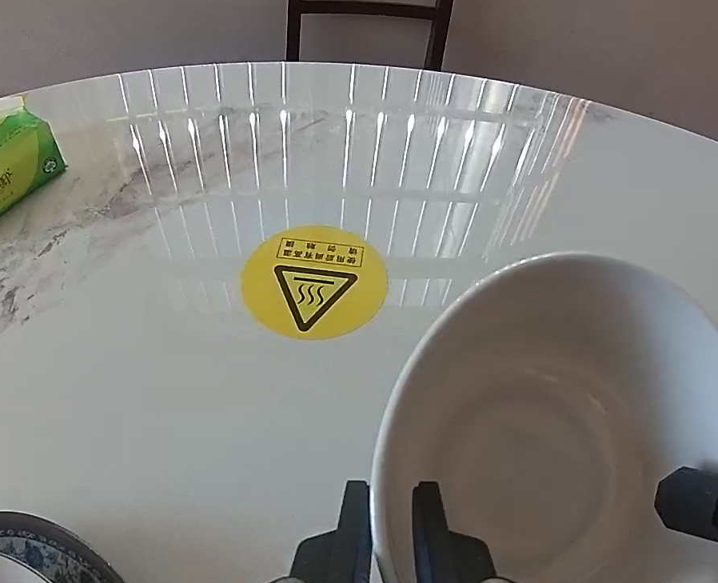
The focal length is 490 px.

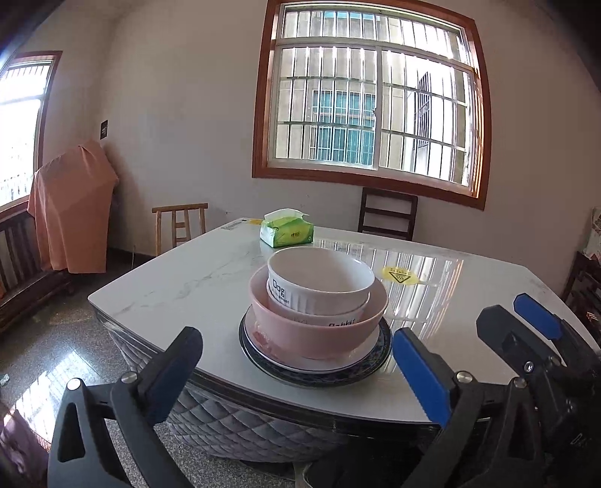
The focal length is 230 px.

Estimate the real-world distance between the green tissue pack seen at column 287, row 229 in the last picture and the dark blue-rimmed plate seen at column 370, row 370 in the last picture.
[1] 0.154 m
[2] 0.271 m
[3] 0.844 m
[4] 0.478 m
[4] 0.478 m

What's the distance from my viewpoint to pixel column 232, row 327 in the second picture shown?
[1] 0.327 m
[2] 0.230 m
[1] 0.327 m

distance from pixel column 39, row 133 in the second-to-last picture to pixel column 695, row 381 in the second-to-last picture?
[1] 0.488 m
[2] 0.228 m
[1] 0.488 m

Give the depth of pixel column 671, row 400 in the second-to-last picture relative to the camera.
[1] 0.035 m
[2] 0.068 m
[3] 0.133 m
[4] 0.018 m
[3] 0.133 m

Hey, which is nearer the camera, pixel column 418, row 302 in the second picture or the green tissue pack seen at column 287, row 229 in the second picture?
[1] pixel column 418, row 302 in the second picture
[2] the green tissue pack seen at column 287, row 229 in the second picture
[1] pixel column 418, row 302 in the second picture

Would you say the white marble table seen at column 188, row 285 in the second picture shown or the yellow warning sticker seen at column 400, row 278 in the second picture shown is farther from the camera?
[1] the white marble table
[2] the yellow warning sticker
[2] the yellow warning sticker

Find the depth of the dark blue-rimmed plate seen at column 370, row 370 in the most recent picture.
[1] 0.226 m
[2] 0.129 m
[1] 0.226 m

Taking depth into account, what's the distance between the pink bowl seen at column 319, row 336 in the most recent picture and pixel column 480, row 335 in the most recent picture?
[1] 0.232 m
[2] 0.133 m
[2] 0.133 m

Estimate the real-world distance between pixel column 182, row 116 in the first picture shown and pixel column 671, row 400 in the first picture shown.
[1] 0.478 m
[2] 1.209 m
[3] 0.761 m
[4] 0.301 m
[1] 0.478 m

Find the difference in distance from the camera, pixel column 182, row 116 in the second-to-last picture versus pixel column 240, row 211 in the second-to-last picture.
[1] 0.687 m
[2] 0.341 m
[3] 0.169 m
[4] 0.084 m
[4] 0.084 m

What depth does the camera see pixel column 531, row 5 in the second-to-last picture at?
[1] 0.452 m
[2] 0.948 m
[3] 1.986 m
[2] 0.948 m

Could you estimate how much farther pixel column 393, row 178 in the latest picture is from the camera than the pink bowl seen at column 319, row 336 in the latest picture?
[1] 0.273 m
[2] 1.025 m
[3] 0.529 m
[2] 1.025 m

